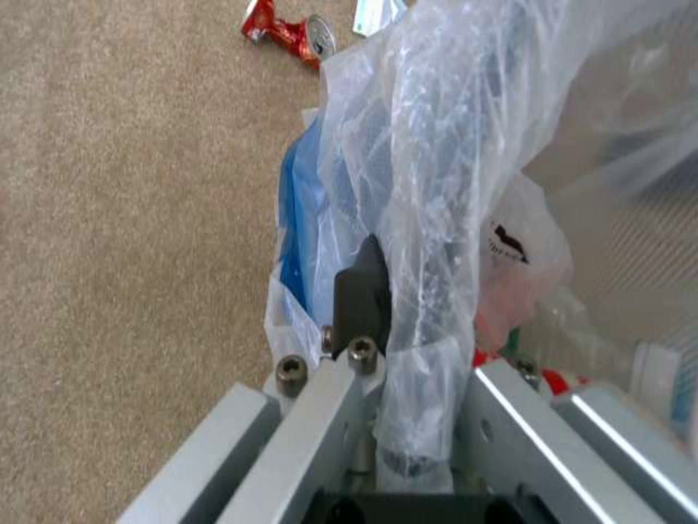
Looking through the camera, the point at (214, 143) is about 40.4 cm away.
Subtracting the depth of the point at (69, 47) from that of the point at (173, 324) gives -5.6 cm.
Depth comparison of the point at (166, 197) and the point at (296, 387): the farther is the point at (166, 197).
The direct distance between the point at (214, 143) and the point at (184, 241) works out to 9.6 cm.
